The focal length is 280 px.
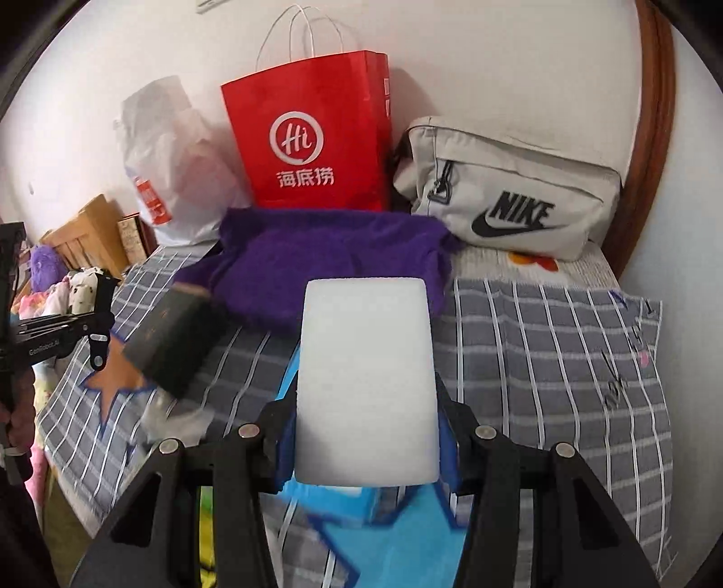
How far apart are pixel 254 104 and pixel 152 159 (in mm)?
187

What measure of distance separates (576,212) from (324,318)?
15.32 inches

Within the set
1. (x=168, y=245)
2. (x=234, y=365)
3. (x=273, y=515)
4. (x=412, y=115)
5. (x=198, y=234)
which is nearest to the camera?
(x=273, y=515)

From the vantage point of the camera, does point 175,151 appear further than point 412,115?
No

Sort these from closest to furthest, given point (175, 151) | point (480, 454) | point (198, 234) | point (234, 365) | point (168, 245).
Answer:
point (480, 454) < point (234, 365) < point (175, 151) < point (198, 234) < point (168, 245)

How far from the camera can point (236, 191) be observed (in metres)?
0.430

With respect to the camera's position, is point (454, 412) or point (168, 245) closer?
point (454, 412)

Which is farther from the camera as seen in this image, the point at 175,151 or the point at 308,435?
the point at 175,151

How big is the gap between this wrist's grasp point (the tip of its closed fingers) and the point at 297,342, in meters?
0.184

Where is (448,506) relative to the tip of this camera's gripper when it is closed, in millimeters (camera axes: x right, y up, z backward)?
(63, -121, -43)

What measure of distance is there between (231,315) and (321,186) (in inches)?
9.14

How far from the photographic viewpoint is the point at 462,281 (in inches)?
13.20

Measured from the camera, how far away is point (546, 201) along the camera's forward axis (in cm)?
30.1

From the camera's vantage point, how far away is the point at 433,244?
33.3cm

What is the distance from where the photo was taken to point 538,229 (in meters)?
0.328

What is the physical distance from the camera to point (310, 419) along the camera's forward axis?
92 mm

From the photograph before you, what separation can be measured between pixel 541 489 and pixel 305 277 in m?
0.343

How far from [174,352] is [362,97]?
37.3 cm

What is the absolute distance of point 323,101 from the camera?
0.951 feet

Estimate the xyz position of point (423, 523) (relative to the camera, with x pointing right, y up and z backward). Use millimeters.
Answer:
(43, -168, -166)

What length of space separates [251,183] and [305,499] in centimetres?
46.1

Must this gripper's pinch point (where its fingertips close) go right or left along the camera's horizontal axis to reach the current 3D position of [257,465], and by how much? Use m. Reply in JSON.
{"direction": "left", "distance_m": 0.033}

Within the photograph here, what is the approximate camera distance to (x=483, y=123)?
0.364 metres

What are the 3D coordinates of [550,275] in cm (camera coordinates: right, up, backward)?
(26.1, 4.6, -33.5)

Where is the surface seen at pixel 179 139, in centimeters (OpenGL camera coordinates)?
(-29.3, 26.3, -30.0)

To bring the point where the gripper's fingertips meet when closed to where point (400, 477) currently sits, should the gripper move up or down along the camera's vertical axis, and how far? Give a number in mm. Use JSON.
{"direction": "down", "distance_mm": 22}

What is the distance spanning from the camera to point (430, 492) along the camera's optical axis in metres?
0.184
